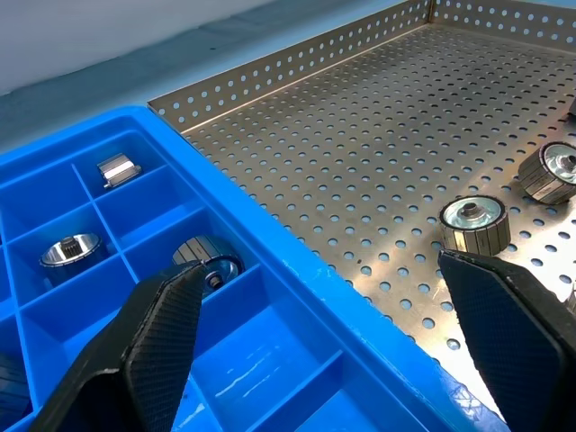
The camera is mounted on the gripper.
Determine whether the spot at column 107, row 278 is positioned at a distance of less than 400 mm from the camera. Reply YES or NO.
YES

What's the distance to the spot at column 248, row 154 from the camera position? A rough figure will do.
304 mm or so.

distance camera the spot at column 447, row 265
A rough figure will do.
It's about 102 mm away.

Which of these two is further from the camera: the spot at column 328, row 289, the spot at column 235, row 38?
The farther one is the spot at column 235, row 38.

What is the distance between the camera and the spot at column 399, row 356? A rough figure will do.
Depth: 110 mm.

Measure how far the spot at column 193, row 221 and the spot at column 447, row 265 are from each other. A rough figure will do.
Estimated: 141 mm.

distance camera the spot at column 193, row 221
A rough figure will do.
Somewhere near 201 mm.

